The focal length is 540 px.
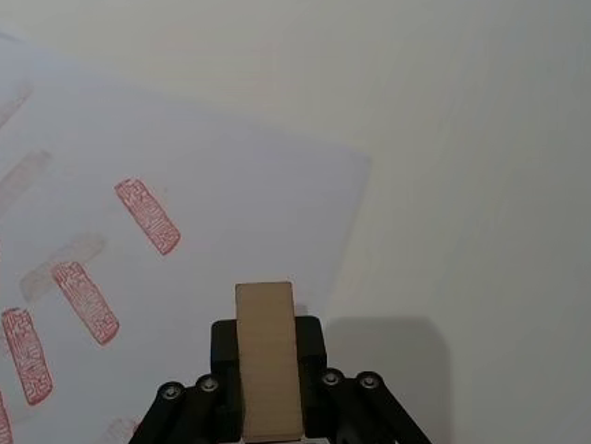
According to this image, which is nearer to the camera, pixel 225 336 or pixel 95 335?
pixel 225 336

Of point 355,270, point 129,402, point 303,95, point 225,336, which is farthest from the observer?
point 303,95

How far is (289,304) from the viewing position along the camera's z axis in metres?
0.17

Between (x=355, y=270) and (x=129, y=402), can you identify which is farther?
(x=355, y=270)

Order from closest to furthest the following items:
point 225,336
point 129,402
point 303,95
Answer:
point 225,336 → point 129,402 → point 303,95

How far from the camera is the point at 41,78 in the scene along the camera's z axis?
25.7cm

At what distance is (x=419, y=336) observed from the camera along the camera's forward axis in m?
0.23

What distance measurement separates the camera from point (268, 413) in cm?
15.3

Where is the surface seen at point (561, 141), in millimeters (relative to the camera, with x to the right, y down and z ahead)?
(124, -38, 260)

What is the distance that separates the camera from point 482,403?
22.6cm

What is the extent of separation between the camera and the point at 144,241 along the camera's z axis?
237mm

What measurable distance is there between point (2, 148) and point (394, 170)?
0.613 ft

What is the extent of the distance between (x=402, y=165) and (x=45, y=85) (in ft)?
0.59

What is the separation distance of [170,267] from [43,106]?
10.5 centimetres

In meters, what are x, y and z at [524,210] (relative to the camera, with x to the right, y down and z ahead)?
(0.102, -0.006, 0.251)

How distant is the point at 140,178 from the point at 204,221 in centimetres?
3.7

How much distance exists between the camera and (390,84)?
0.27 meters

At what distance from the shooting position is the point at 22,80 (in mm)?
257

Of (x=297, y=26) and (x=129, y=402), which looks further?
(x=297, y=26)

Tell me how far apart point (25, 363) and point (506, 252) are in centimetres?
21.2

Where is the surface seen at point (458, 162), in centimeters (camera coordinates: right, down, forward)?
(7.5, -2.8, 25.5)

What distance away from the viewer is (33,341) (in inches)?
8.72
